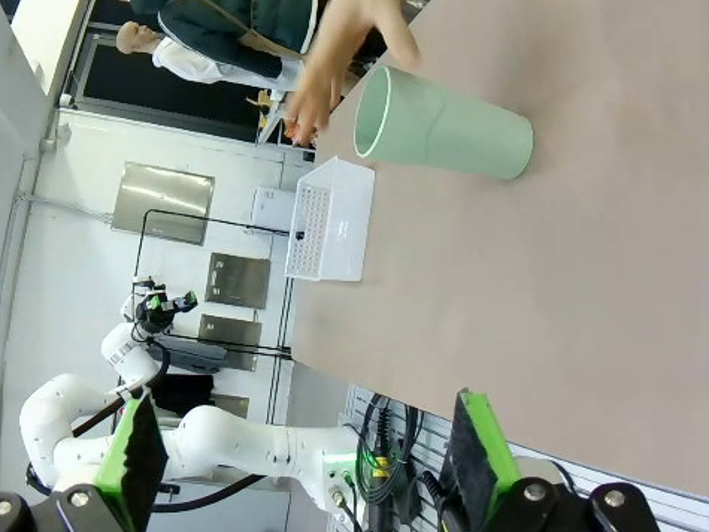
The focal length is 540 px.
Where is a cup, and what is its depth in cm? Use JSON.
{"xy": [439, 132], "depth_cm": 45.3}
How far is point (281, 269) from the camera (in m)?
4.484
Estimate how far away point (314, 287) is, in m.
1.191
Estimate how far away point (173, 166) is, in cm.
442.3
